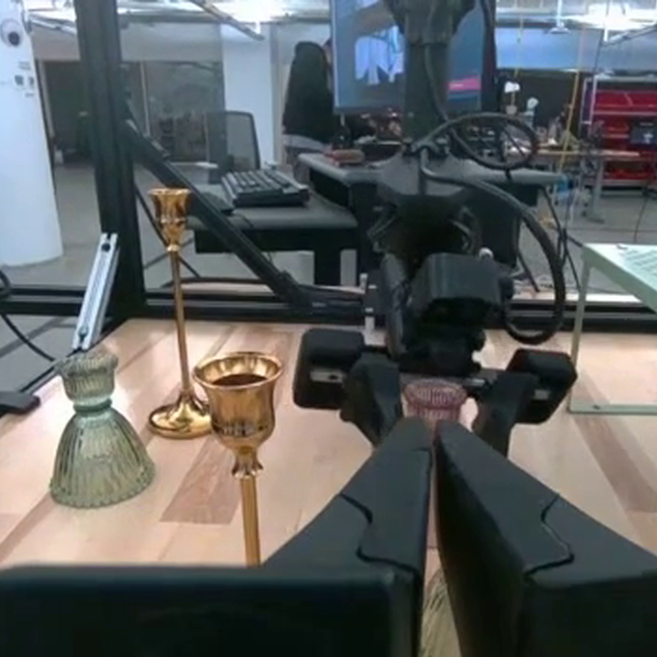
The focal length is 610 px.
Does the gold candle stick holder at (178, 420) appear on the left or right relative to the tool tip?
Answer:
left
Suppose you drive the end effector forward by 70 cm. Would you still come up short of the gold candle stick holder at (178, 420)?
Answer:
No.
